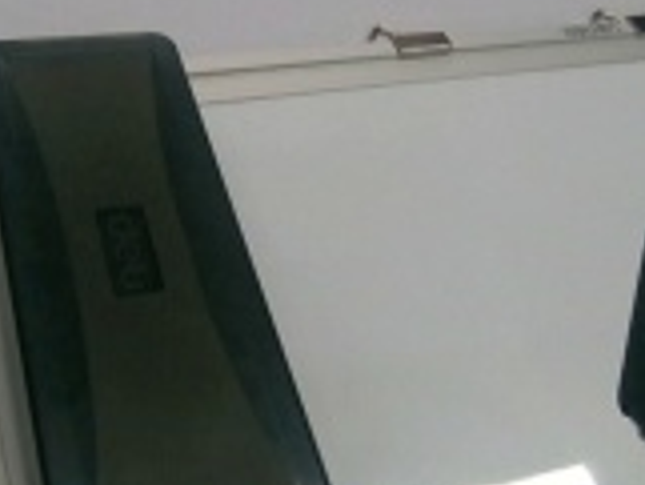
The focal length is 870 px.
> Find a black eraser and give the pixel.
(150, 318)
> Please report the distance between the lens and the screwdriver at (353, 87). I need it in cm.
No screwdriver in view.
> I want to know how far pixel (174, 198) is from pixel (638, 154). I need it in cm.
15.9
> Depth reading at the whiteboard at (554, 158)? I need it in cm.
26.6
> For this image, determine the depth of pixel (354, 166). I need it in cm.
24.3
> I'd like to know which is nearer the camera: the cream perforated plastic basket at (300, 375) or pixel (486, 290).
Not in frame.
